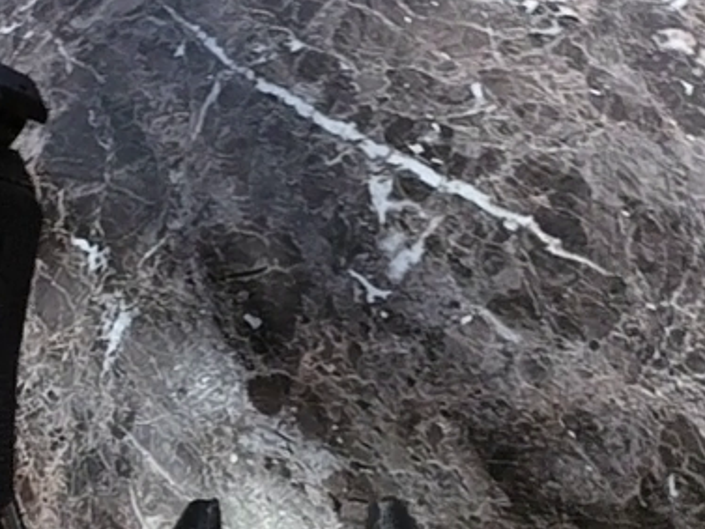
Along the viewing direction, how far away is the point at (217,219)?
Estimated at 0.261 meters.
The point at (36,154) and the point at (172,438): distance?
approx 0.198 meters
What's the z-distance of the point at (599,215) from the camera?
Roughly 0.204 meters.
I'd like the distance from the camera to the point at (172,438).
Estimated at 0.228 meters.
What's the front-to-back distance from the point at (399,258) to the point at (36,154), relative to the camera?
About 0.105 meters further away.
How far apart are the point at (399,258) and the point at (429,376) in real space, point to point?
Roughly 0.044 meters in a straight line.
